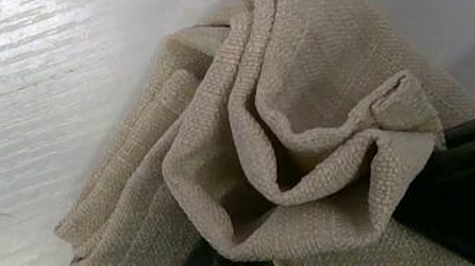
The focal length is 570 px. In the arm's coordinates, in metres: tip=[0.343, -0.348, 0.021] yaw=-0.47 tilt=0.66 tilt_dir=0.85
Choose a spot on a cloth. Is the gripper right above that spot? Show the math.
Cloth: at (287, 119)
Going straight down, the gripper lands at: (232, 228)
Offset right in the picture ≈ 0.006 m
Offset up in the picture ≈ 0.034 m
Picture right, in the arm's axes = (cos(yaw), sin(yaw)) = (cos(-0.47), sin(-0.47)) = (0.892, -0.453)
Picture up, in the arm's axes = (-sin(yaw), cos(yaw)) = (0.453, 0.892)
Move = offset right × picture right + offset up × picture up = 0.006 × (0.892, -0.453) + 0.034 × (0.453, 0.892) = (0.021, 0.028) m
New position = tip + move = (0.343, -0.348) + (0.021, 0.028) = (0.364, -0.320) m
Length of the move = √(0.021² + 0.028²) = 0.035 m
Lined up (within 0.02 m)? 0.035 ≥ 0.02, so no
